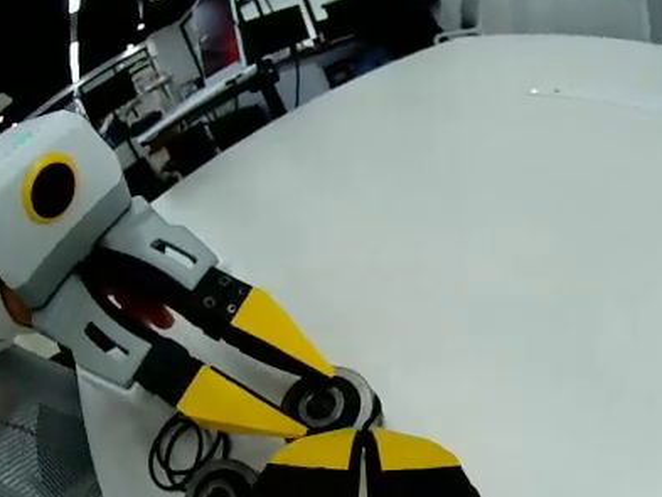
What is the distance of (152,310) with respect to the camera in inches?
7.19

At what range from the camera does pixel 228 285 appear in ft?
0.482

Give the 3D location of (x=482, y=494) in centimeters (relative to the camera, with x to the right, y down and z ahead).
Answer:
(5.3, 9.0, 9.8)

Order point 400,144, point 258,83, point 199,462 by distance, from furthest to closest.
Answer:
point 258,83, point 400,144, point 199,462

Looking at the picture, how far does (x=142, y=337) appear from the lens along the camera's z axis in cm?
12.9

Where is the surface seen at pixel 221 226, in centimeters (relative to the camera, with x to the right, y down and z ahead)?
(-11.0, -2.2, 34.7)

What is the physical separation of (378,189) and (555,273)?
165 millimetres

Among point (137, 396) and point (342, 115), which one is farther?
point (342, 115)

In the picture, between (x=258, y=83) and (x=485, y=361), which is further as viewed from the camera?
(x=258, y=83)

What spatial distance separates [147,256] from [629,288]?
0.772ft

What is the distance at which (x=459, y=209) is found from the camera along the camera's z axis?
0.764 ft

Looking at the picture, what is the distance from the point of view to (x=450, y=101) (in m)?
0.413

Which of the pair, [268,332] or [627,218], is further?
[627,218]

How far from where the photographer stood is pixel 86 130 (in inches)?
4.74

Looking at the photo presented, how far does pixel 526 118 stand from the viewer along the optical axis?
1.021ft

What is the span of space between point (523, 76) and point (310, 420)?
20.55 inches

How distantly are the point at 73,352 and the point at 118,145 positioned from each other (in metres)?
3.087

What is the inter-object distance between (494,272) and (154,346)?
0.170m

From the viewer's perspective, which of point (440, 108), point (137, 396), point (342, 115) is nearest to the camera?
point (137, 396)

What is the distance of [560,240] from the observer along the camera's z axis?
176 mm

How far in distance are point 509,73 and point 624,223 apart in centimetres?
39.7

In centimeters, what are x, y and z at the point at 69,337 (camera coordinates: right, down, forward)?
(-11.3, 3.7, 11.9)

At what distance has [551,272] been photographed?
0.163m
